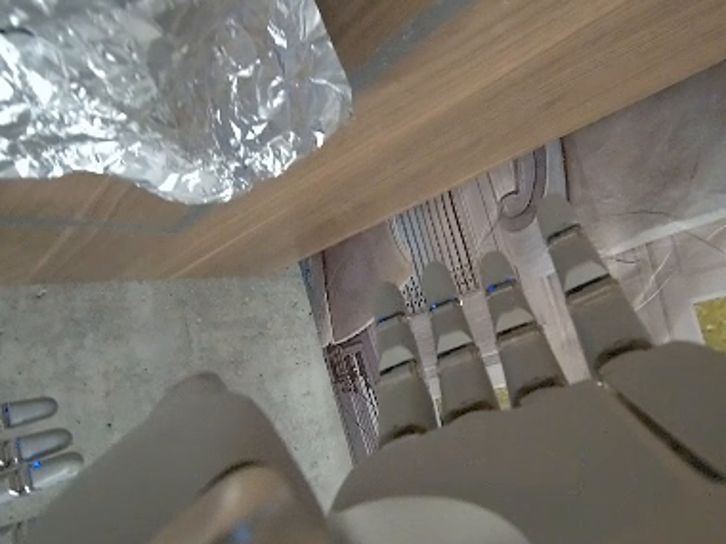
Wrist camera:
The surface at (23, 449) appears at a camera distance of 28.3 centimetres.
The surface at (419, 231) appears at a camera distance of 60.7 centimetres.
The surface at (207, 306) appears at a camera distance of 73.4 centimetres.
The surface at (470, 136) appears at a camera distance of 40.6 centimetres.
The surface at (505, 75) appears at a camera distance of 31.6 centimetres.
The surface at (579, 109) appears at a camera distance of 38.9 centimetres.
